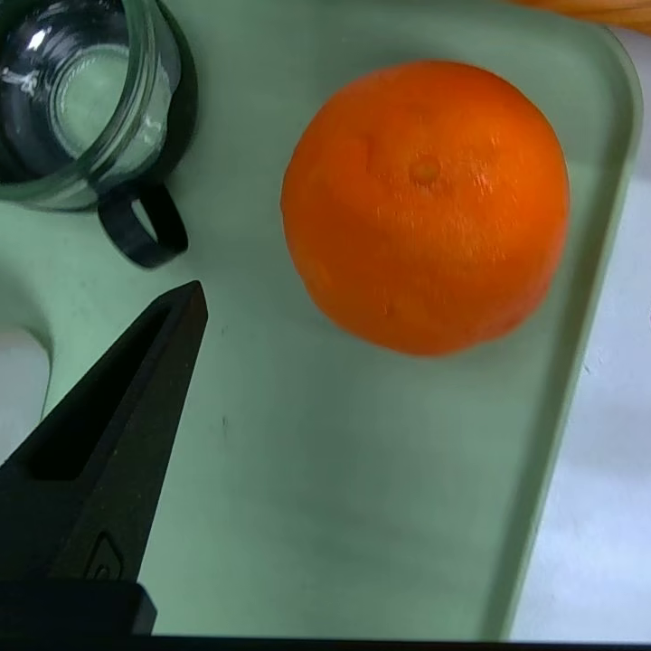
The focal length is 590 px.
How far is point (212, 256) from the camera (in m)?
0.207
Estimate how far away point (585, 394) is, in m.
0.199
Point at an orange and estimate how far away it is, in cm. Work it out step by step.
Pixel: (428, 200)
Edges: (392, 67), (463, 349)
Apparent span = sqrt((463 - 392)^2 + (349 - 67)^2) = 291 px
Actual span ≈ 6.7 cm
Depth = focal length * actual span / apparent span = 590 * 6.7 / 291 = 13.6 cm
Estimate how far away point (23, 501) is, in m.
0.074
